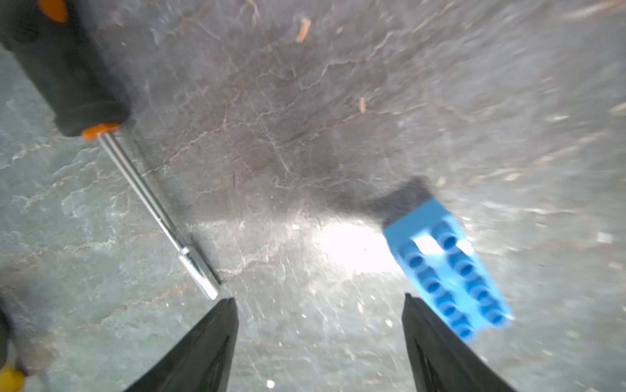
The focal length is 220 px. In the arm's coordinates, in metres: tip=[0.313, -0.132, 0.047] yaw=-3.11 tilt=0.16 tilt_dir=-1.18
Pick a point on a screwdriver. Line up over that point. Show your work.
Screwdriver: pixel (85, 85)
Going straight down, the gripper lands at: (319, 260)
Error right in the image ≈ -0.100 m
Error up in the image ≈ 0.089 m
Image right, in the arm's axes = (cos(yaw), sin(yaw)) = (cos(-3.11), sin(-3.11)) = (-1.000, -0.032)
Image up, in the arm's axes = (-sin(yaw), cos(yaw)) = (0.032, -1.000)
Move = error right × image right + error up × image up = -0.100 × (-1.000, -0.032) + 0.089 × (0.032, -1.000) = (0.103, -0.086) m
New position = tip + move = (0.313, -0.132) + (0.103, -0.086) = (0.416, -0.218) m
Length of the move = √(0.103² + (-0.086)²) = 0.134 m
Lined up already (within 0.02 m)? 0.134 ≥ 0.02, so no
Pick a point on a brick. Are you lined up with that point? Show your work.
Brick: pixel (447, 268)
Going straight down, the gripper lands at: (319, 260)
Error right in the image ≈ 0.059 m
Error up in the image ≈ 0.015 m (as if seen from straight overhead; perspective puts the point's pixel below the landing spot)
Image right, in the arm's axes = (cos(yaw), sin(yaw)) = (cos(-3.11), sin(-3.11)) = (-1.000, -0.032)
Image up, in the arm's axes = (-sin(yaw), cos(yaw)) = (0.032, -1.000)
Move = error right × image right + error up × image up = 0.059 × (-1.000, -0.032) + 0.015 × (0.032, -1.000) = (-0.059, -0.017) m
New position = tip + move = (0.313, -0.132) + (-0.059, -0.017) = (0.254, -0.149) m
Length of the move = √((-0.059)² + (-0.017)²) = 0.061 m
Lined up (within 0.02 m)? 0.061 ≥ 0.02, so no
